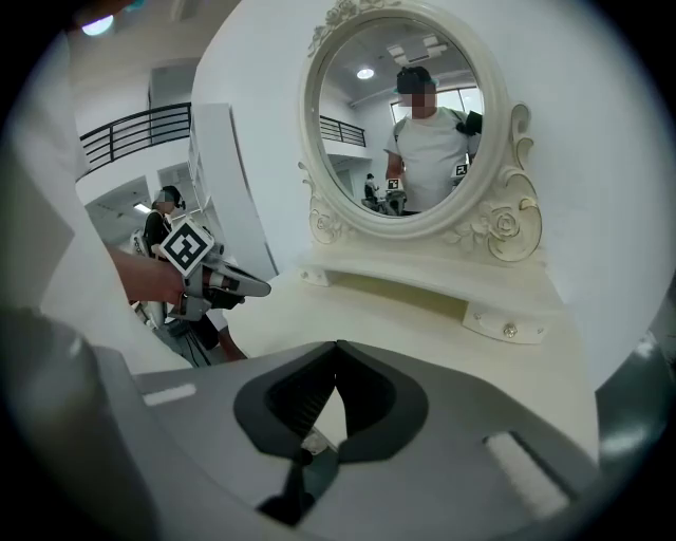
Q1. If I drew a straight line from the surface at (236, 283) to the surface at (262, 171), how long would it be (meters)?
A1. About 0.818 meters

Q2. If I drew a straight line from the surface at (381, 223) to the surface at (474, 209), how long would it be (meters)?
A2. About 0.224 meters

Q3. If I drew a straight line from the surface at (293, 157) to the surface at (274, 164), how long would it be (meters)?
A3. About 0.181 meters

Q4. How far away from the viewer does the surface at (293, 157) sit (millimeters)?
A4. About 567 millimeters

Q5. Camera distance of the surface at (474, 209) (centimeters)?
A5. About 26.1 centimeters

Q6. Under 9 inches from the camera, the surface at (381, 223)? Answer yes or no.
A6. No

